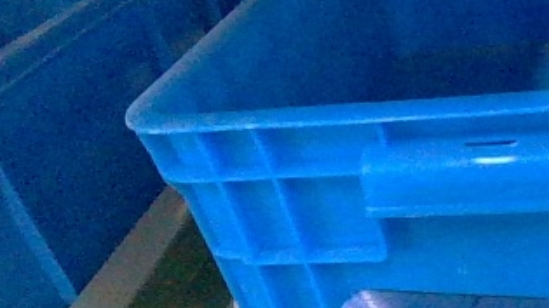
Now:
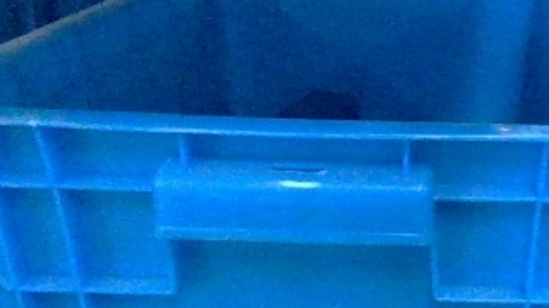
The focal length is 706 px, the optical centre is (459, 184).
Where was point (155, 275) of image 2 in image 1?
[367, 244]
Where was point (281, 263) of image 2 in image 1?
[481, 228]
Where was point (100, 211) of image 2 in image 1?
[314, 195]
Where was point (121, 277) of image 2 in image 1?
[338, 249]
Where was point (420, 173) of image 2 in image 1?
out of view
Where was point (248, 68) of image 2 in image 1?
[408, 4]
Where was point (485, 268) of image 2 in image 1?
out of view
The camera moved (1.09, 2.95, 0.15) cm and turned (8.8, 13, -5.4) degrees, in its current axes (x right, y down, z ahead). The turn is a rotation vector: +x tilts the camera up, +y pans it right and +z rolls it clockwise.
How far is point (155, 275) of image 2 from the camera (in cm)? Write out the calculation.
Same point in image 1: (367, 244)
Lens distortion: small
Without the rotation = (367, 244) rotated by (-8.8, -13, 5.4) degrees = (180, 345)
Disparity in y = 345 - 275 = 70 px
Pixels from centre = 345 - 184 = 161 px
Depth = (focal length · move down - pixels from centre · move ahead) / disparity = (706 · 2.95 - 161 · 0.15) / 70 = (2082.7 - 24.15) / 70 = 2058.55 / 70 = 29.4 cm
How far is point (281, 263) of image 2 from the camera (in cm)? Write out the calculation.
Same point in image 1: (481, 228)
Lens distortion: small
Without the rotation = (481, 228) rotated by (-8.8, -13, 5.4) degrees = (308, 335)
Disparity in y = 335 - 263 = 72 px
Pixels from centre = 335 - 184 = 151 px
Depth = (focal length · move down - pixels from centre · move ahead) / disparity = (706 · 2.95 - 151 · 0.15) / 72 = (2082.7 - 22.65) / 72 = 2060.05 / 72 = 28.6 cm
